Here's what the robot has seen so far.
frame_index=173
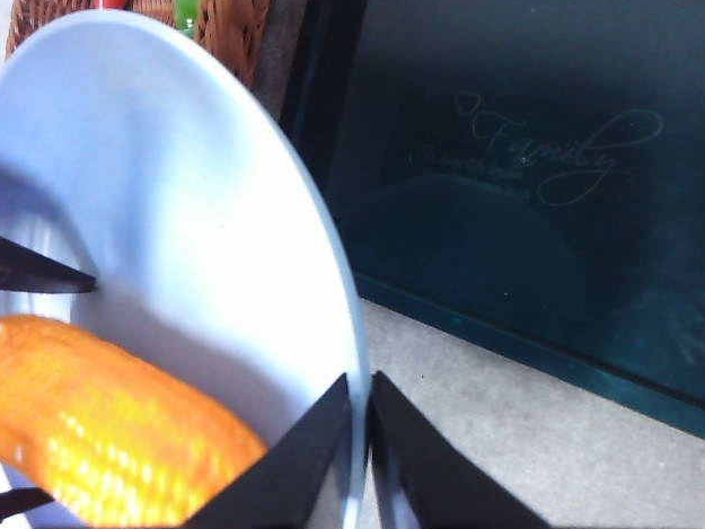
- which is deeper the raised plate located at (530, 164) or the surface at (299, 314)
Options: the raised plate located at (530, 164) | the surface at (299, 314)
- the raised plate located at (530, 164)
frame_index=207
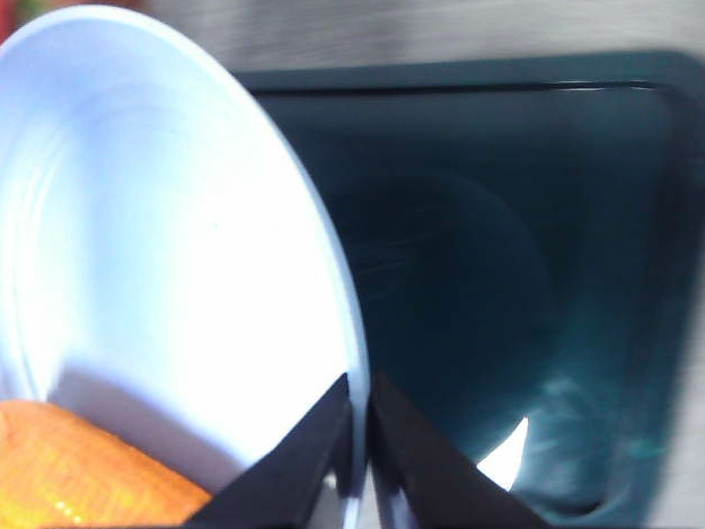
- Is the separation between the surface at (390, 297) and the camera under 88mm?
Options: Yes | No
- No
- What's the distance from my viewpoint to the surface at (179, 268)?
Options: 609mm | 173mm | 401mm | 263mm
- 173mm
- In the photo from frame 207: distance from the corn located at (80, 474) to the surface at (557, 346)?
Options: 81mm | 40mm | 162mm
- 162mm
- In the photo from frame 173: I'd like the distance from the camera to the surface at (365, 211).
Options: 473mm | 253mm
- 253mm
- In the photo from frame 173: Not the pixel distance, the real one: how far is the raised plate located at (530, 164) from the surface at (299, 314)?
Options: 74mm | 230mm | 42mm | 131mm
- 131mm
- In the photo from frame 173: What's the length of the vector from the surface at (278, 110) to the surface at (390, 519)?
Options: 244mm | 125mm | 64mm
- 244mm
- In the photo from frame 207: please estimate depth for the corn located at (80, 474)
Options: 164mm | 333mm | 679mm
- 164mm
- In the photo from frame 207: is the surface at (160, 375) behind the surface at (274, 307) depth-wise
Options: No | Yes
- Yes
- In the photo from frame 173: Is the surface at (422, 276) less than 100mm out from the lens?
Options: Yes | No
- No
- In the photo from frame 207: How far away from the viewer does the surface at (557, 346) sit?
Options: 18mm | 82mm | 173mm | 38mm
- 173mm
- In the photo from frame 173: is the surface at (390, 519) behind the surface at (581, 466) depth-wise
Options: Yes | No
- No
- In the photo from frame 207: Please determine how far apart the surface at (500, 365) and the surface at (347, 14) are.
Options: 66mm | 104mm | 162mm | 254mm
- 162mm
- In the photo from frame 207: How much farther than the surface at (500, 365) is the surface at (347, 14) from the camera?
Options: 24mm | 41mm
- 41mm
